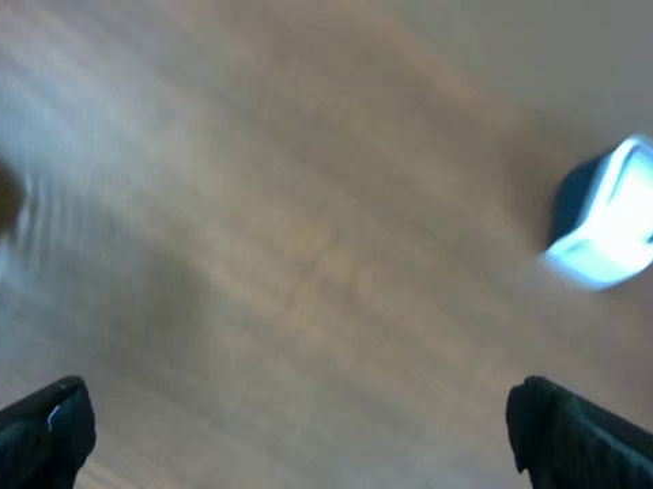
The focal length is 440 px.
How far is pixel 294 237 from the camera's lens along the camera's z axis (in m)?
0.36

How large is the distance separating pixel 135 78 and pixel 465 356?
36.5cm

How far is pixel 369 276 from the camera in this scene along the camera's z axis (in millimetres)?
378

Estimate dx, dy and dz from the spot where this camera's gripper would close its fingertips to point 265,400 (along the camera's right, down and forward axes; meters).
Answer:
(-0.038, 0.076, 0.215)

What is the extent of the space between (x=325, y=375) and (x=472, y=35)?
0.40m

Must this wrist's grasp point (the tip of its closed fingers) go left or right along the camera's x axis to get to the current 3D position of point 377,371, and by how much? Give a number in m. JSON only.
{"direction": "right", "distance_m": 0.045}

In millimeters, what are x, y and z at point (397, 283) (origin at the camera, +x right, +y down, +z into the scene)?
(62, 34, 388)

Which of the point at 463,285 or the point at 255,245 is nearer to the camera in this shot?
the point at 255,245

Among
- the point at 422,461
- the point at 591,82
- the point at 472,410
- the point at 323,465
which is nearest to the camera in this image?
the point at 323,465

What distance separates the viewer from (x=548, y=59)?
1.564 feet

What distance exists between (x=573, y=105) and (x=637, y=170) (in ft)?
0.34

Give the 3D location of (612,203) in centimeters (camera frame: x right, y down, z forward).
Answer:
(27.7, -4.0, 43.7)

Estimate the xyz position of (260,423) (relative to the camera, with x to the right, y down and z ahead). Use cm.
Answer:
(-4.6, 12.4, 30.3)

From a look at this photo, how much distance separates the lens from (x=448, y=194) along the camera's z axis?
0.45 meters

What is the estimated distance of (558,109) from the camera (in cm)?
51.6

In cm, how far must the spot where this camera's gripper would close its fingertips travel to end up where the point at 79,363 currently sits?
23.4

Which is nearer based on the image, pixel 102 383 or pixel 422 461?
pixel 102 383

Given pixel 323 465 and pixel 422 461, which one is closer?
pixel 323 465

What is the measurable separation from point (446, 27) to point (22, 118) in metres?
0.43

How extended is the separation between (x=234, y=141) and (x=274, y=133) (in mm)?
38

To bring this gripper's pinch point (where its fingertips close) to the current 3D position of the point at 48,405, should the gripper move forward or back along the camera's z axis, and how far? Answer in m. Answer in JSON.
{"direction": "back", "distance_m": 0.018}

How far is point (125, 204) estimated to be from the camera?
314mm

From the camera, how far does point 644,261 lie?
44.5 cm

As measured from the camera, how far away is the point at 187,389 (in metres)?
0.29

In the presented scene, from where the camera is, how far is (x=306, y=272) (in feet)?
1.17

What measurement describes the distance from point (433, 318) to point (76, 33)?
1.242 feet

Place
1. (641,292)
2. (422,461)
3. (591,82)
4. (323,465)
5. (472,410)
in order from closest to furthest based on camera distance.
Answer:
(323,465) < (422,461) < (472,410) < (591,82) < (641,292)
